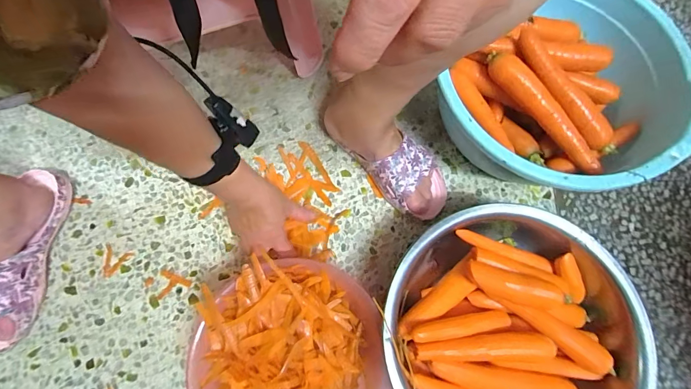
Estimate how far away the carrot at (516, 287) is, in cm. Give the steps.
Endpoints: (467, 271), (566, 299)
Physical size: about 13.9 cm
Apparent size = sqrt((566 - 467)^2 + (299 - 271)^2) = 103 px
Focal length: about 350 px
Depth = focal length * physical size / apparent size = 350 * 13.9 / 103 = 47.2 cm
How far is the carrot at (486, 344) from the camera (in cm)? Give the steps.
Endpoints: (414, 349), (555, 344)
Physical size: about 18.6 cm
Apparent size = sqrt((555 - 414)^2 + (349 - 344)^2) = 141 px
Depth = focal length * physical size / apparent size = 350 * 18.6 / 141 = 46.2 cm
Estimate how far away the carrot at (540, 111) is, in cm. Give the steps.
Endpoints: (490, 55), (601, 169)
Physical size: about 23.2 cm
Apparent size = sqrt((601 - 490)^2 + (169 - 55)^2) = 159 px
Depth = focal length * physical size / apparent size = 350 * 23.2 / 159 = 51.1 cm
